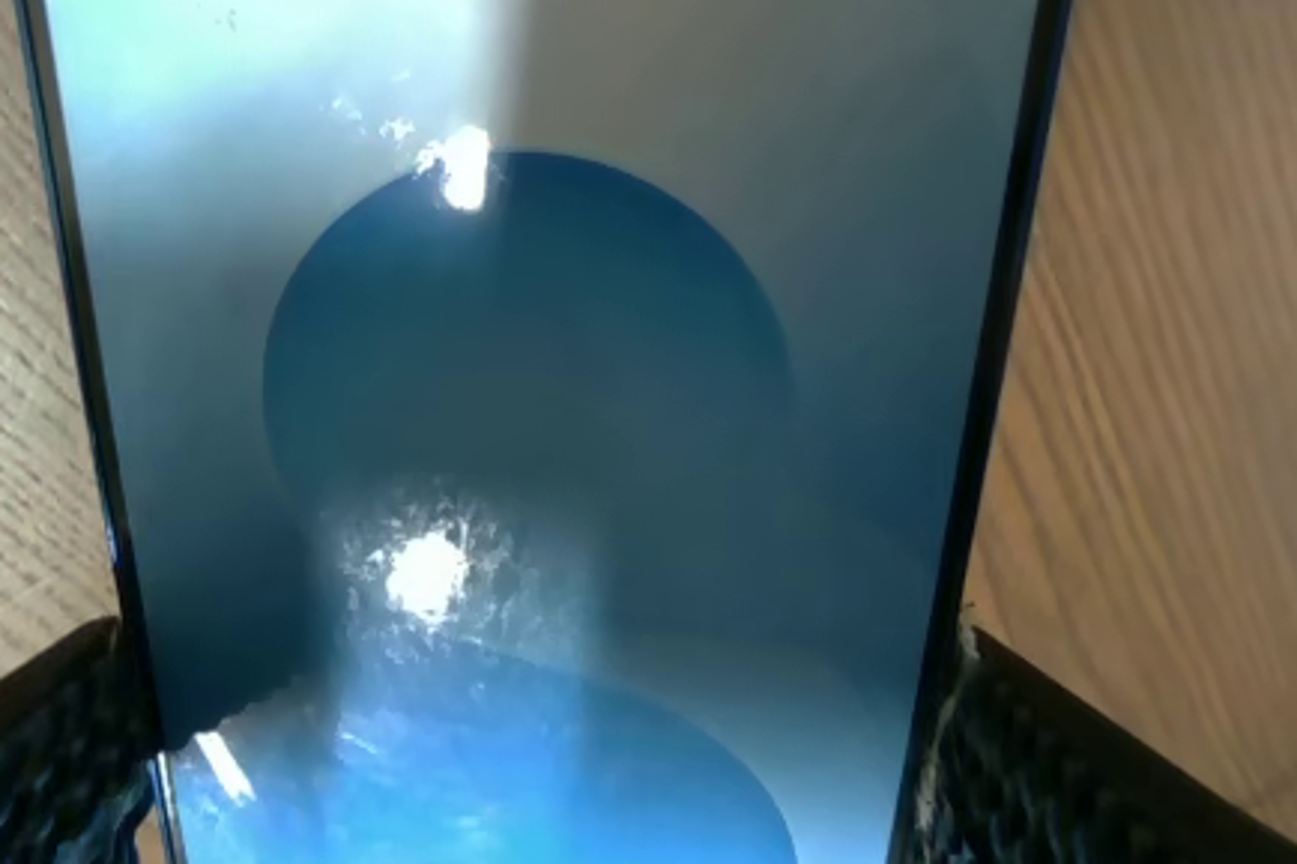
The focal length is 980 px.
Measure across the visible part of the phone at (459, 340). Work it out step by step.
Actual size ≈ 7.7 cm
Edges: (76, 340), (1005, 340)
Size in pixels = 1005 - 76 = 929 px
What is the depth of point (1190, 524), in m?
0.295
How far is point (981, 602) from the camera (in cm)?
27.9
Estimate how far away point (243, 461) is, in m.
0.083
